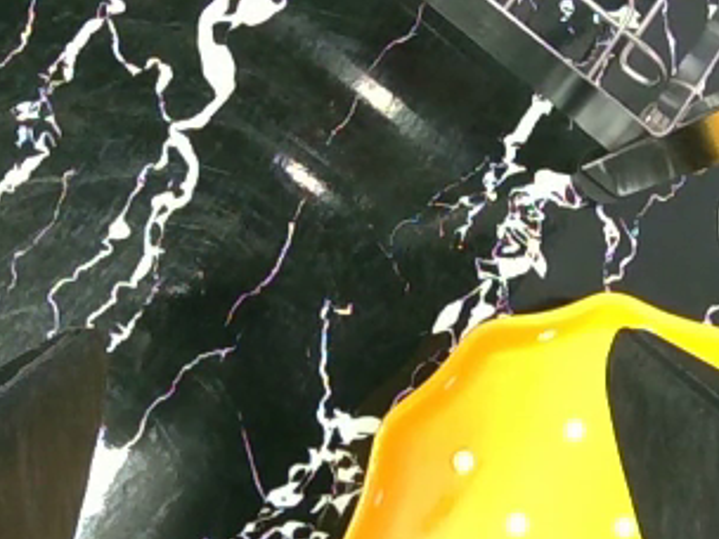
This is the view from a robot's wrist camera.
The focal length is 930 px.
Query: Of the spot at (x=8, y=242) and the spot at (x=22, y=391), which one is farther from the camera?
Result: spot at (x=8, y=242)
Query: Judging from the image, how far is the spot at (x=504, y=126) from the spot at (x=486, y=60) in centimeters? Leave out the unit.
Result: 2.7
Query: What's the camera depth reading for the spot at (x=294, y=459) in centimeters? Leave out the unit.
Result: 34.1
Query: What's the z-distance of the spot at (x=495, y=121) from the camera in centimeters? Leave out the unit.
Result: 36.3
